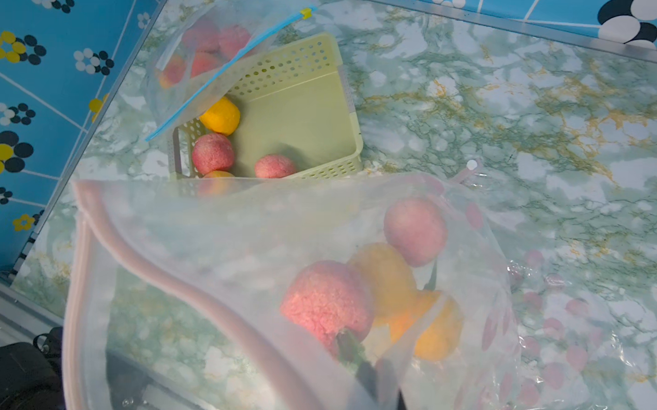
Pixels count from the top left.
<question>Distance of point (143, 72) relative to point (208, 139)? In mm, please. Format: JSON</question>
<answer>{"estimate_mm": 260}</answer>
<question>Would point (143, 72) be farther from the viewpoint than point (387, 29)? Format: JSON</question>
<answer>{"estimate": true}</answer>
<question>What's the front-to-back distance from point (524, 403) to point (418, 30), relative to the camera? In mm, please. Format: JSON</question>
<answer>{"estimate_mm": 168}</answer>
